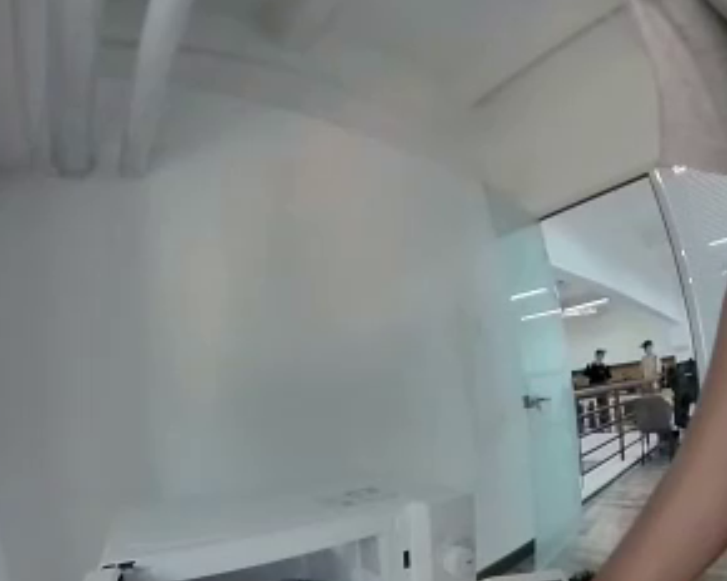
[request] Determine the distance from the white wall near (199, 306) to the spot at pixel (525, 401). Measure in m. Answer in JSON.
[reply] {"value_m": 1.758}
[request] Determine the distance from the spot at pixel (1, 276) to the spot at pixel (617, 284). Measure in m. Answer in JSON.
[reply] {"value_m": 4.433}
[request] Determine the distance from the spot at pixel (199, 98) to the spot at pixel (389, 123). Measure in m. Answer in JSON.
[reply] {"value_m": 0.964}
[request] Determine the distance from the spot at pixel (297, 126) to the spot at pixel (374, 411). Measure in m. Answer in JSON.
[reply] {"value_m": 1.238}
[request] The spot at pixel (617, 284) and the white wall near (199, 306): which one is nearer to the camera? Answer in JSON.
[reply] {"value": "white wall near (199, 306)"}
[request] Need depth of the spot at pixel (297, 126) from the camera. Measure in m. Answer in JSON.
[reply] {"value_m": 1.635}
